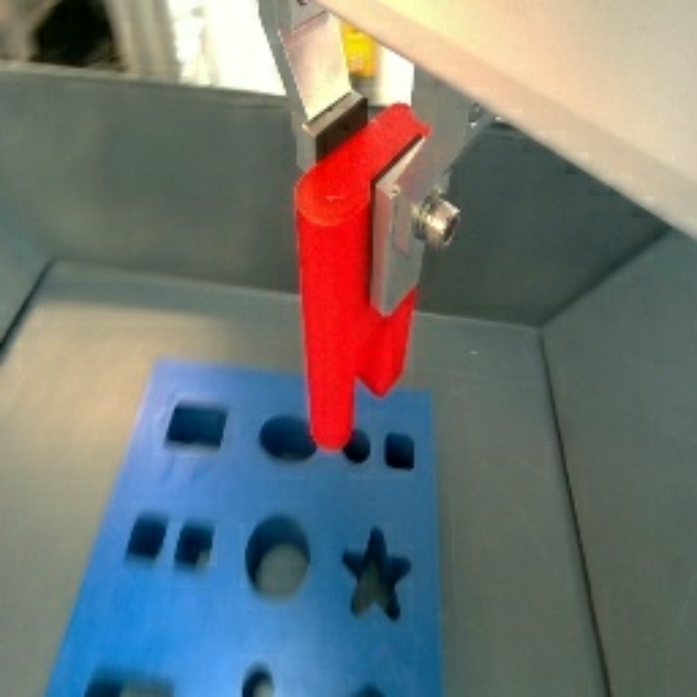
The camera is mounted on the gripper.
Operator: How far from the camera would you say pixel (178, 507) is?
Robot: Roughly 292 millimeters.
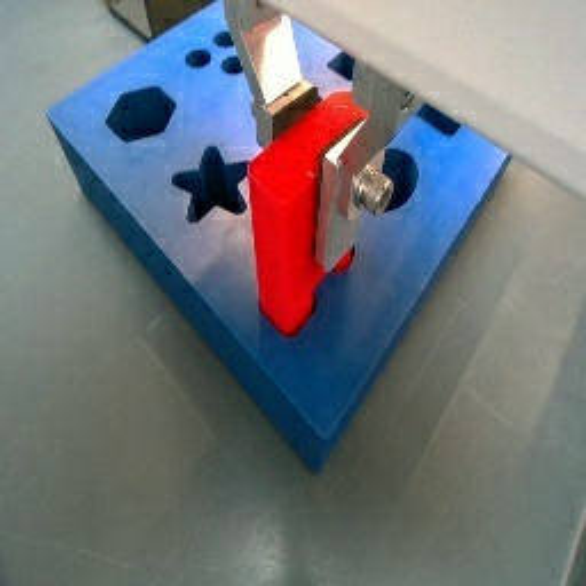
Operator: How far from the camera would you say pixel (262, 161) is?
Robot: Roughly 122 millimeters.
